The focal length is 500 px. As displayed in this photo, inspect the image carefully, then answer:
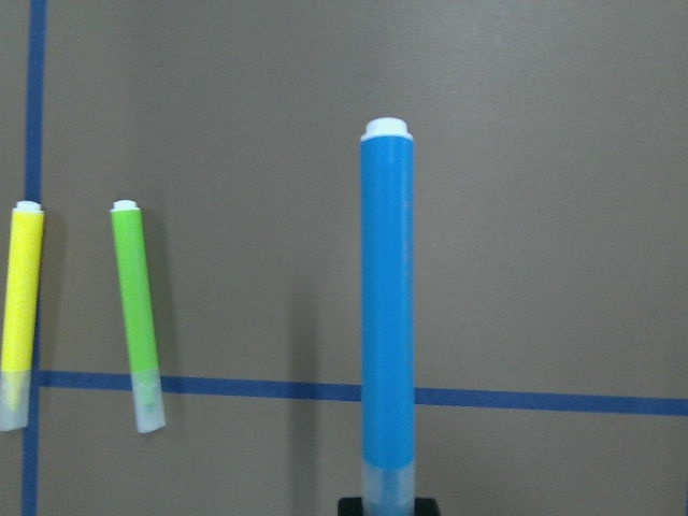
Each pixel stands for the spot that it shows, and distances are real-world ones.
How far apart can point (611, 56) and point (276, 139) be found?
191 mm

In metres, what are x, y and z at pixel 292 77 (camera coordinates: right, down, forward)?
(-0.029, -0.101, 0.281)

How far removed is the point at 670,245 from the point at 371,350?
231 mm

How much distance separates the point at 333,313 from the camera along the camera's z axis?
11.24 inches

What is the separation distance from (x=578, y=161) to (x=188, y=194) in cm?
22.1

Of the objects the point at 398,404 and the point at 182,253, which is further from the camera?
the point at 182,253

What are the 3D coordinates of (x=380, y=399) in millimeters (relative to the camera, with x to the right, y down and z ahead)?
(9, 37, 128)

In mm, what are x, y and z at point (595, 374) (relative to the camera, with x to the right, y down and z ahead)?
(142, 67, 281)

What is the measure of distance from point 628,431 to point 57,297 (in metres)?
0.34

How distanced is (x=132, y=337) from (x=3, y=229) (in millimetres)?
103

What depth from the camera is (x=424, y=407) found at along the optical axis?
28.6cm

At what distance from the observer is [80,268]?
0.29 meters

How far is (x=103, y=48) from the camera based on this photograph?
28.5 cm

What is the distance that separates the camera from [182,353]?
0.29 meters

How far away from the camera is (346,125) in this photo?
0.28m

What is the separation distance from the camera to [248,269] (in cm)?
28.6

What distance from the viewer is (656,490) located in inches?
11.13

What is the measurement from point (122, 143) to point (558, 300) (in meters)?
0.27

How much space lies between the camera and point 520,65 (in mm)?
275

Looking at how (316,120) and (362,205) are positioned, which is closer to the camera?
(362,205)
